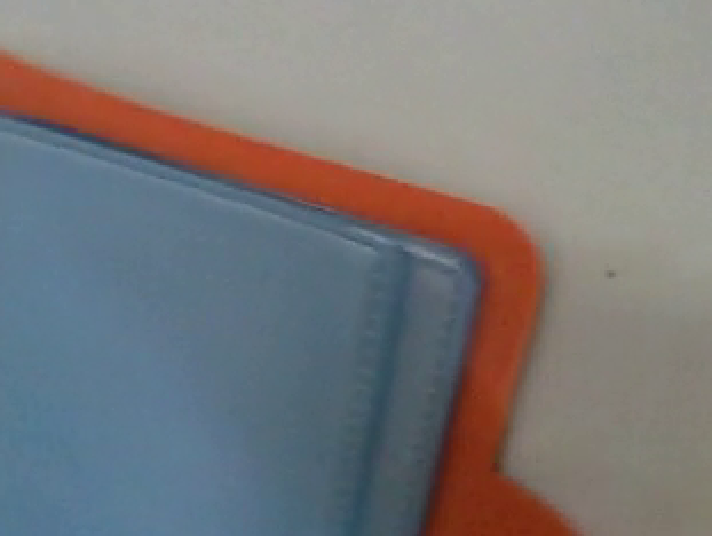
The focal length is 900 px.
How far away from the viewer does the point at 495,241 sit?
9.4 cm

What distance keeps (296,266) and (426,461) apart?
0.084 feet

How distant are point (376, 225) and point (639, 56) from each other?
0.105 feet

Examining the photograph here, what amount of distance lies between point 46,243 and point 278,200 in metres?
0.03

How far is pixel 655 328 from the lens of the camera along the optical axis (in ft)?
0.30

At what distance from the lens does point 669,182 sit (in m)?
0.09

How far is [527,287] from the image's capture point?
0.309 ft

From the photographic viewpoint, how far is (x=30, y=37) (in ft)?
0.36

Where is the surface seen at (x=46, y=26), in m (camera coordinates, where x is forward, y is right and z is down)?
(0.110, -0.034, -0.027)

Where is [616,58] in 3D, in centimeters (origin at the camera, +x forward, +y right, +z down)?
(8.7, 2.5, -2.0)

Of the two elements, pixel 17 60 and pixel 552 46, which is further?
pixel 17 60

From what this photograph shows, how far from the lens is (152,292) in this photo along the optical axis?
0.334ft

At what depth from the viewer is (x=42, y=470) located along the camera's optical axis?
0.11 m

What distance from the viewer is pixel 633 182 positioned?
89 millimetres

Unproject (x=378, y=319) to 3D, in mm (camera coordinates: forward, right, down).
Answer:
(95, 3, 6)

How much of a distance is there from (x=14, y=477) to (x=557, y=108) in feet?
0.26

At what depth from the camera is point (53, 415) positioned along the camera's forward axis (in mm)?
110

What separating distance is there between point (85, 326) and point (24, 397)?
0.044 ft
